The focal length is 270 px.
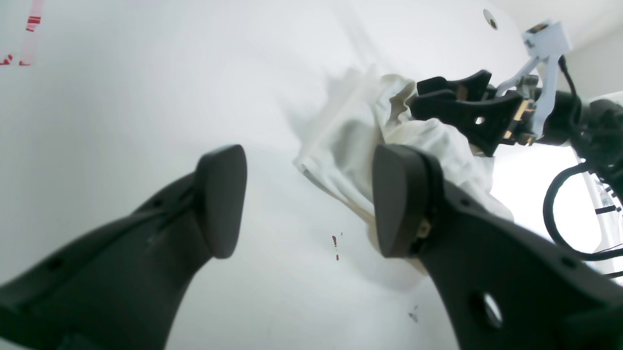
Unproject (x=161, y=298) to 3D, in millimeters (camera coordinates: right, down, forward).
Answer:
(-41, 32, 69)

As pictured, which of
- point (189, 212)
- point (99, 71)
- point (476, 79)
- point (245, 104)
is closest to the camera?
point (189, 212)

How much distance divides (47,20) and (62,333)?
0.248 meters

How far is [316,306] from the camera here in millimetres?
229

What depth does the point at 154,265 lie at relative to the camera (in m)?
0.067

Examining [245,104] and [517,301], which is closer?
[517,301]

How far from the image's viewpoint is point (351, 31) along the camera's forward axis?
1.199 ft

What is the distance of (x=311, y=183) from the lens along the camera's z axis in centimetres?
26.3

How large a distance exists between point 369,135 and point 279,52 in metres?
0.138

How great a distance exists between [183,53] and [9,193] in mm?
158

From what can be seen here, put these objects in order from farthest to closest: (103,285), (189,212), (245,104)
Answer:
1. (245,104)
2. (189,212)
3. (103,285)

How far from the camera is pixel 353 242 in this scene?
268mm

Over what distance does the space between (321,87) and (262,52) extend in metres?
0.074

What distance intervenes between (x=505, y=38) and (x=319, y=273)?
2.630 ft

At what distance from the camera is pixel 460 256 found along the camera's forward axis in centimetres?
7.3

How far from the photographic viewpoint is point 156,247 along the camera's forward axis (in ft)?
0.221

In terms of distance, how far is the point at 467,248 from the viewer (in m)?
0.070

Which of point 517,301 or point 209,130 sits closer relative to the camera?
point 517,301

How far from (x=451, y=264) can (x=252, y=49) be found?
0.273 m

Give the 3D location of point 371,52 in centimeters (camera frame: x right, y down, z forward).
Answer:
(7.8, -17.7, 37.4)

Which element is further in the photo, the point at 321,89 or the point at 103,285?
the point at 321,89

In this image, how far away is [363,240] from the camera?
10.82 inches

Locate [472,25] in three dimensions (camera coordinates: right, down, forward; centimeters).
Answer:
(35.6, -34.9, 59.8)
